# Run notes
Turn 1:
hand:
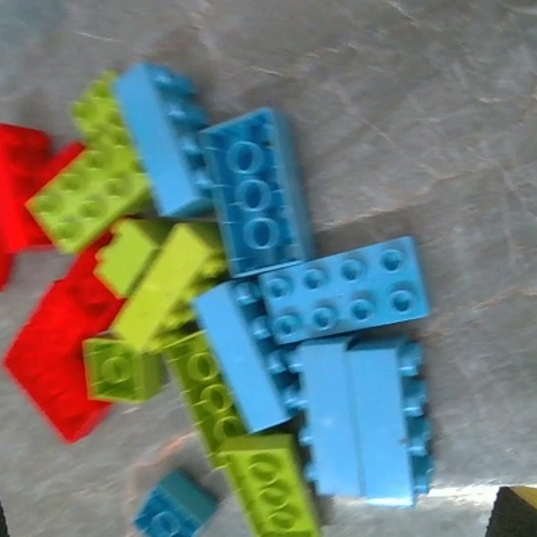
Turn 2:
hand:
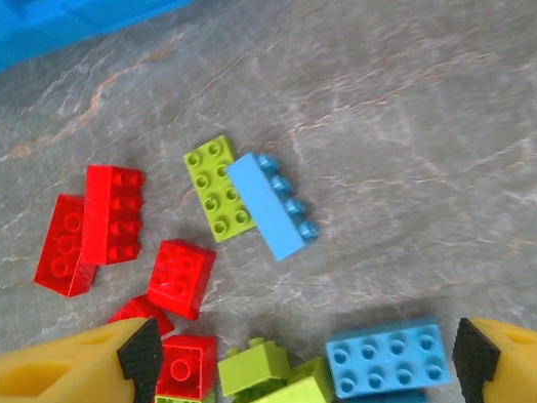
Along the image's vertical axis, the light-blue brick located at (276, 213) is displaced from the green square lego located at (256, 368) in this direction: up.
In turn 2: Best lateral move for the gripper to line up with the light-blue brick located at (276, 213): left.
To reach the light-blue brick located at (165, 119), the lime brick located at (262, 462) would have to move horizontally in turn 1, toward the left.
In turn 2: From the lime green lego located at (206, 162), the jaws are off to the right as seen in the photo.
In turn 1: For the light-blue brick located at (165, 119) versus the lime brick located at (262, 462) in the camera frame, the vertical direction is up.
